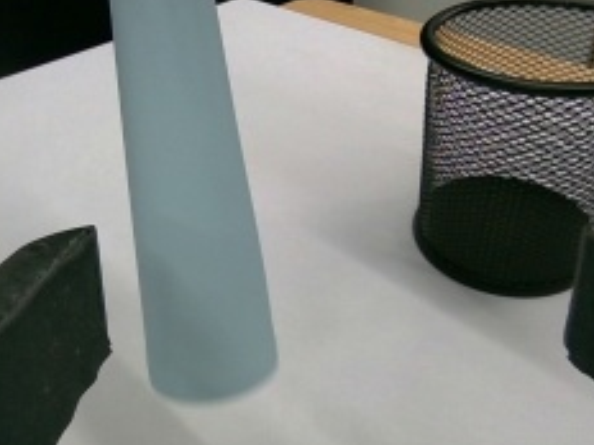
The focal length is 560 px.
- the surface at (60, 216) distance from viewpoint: 11.6 inches
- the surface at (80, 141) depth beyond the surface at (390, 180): 2.0 inches
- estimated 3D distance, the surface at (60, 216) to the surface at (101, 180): 1.4 inches
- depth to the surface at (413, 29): 21.2 inches
